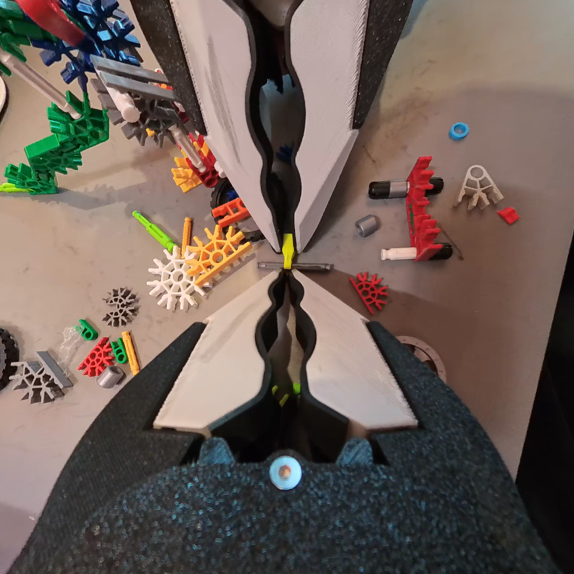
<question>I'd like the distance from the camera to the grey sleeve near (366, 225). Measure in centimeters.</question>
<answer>Roughly 14.7 centimeters</answer>
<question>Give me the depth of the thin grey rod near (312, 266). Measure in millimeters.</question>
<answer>Roughly 150 millimeters</answer>
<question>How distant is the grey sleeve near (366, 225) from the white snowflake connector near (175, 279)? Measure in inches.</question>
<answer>Roughly 4.4 inches</answer>
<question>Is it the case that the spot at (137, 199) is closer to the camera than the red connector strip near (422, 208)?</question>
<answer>No</answer>
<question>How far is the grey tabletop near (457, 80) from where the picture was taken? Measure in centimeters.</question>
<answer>Roughly 16.8 centimeters</answer>
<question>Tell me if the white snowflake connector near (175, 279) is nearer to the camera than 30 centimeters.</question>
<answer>Yes</answer>
